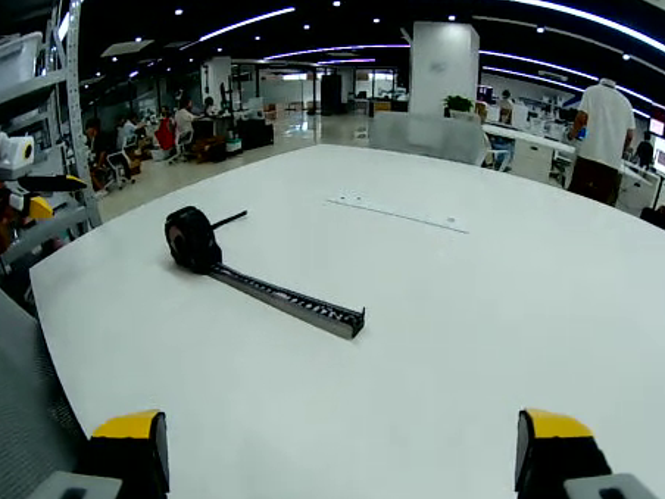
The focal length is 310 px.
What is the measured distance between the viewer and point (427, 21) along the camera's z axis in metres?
4.432

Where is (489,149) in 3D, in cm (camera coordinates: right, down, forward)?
(149.9, -99.4, 263.3)

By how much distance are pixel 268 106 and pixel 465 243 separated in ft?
20.144

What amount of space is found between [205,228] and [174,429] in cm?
27.0

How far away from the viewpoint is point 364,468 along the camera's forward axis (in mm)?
182

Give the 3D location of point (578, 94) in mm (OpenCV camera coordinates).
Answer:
(5012, -3343, 4317)

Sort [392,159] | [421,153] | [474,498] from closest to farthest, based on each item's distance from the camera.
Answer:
[474,498], [392,159], [421,153]

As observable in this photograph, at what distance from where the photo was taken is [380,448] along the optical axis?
0.197 metres

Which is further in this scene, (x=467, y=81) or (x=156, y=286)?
(x=467, y=81)

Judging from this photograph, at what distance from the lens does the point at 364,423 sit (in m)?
0.218

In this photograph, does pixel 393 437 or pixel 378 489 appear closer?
pixel 378 489

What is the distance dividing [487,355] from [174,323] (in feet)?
1.136

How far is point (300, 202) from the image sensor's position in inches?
25.58

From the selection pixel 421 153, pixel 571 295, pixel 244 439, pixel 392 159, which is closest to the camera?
pixel 244 439

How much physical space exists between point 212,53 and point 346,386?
7.326m

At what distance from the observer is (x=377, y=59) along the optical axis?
5.527 m

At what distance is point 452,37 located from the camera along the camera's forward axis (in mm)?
4374

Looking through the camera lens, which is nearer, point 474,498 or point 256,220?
point 474,498

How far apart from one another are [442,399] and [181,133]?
5.405 meters

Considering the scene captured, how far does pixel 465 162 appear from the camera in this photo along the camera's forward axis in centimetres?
105.9

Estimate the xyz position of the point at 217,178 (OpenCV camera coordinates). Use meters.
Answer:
(-0.345, -0.214, 0.872)

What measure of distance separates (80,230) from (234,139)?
4.051 metres

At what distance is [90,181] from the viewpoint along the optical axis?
89.3 cm
